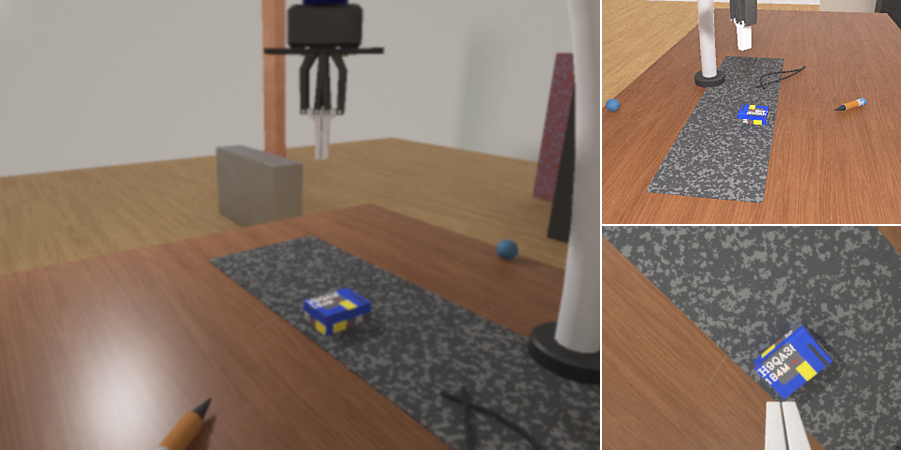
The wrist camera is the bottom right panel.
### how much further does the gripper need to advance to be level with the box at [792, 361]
0.166 m

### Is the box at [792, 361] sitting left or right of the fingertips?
right

